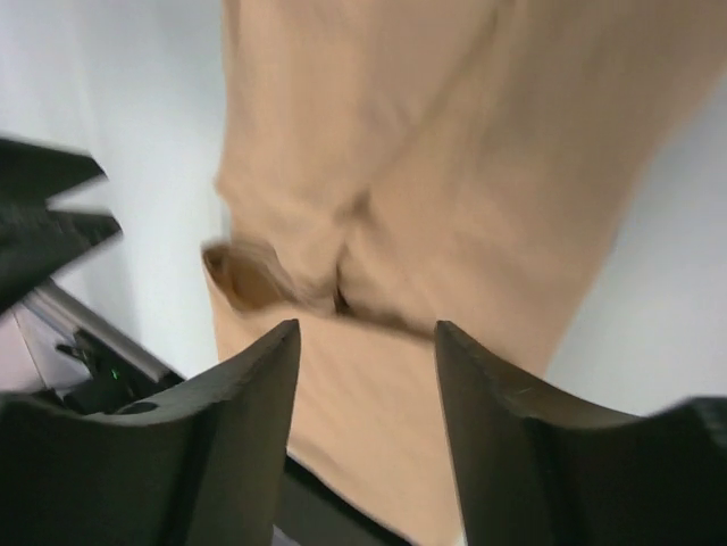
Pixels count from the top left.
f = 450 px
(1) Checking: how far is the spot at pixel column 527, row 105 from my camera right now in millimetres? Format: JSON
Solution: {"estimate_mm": 189}
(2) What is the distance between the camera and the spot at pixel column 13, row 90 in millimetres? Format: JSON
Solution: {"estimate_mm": 413}
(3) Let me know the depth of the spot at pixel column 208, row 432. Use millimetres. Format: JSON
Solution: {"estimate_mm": 70}
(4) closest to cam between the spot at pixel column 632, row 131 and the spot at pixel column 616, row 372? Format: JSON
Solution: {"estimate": "spot at pixel column 632, row 131"}
